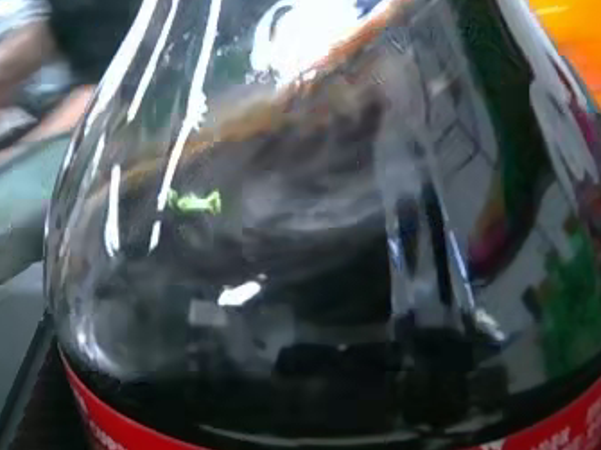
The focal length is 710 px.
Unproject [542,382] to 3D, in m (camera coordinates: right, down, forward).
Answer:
(0.019, 0.013, 0.057)

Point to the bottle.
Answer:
(343, 298)

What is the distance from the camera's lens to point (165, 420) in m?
0.057

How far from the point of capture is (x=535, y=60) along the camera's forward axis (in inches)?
2.56

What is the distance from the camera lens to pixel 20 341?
6.7cm

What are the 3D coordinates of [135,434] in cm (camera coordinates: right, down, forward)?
(-1.4, 1.8, 5.9)

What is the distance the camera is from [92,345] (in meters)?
0.061

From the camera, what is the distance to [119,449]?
0.061 m

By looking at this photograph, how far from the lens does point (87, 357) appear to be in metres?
0.061

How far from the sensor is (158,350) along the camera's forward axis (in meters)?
0.057

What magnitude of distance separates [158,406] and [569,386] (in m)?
0.033

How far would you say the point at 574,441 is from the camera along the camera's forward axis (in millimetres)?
61

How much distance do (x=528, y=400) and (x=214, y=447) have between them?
0.082ft
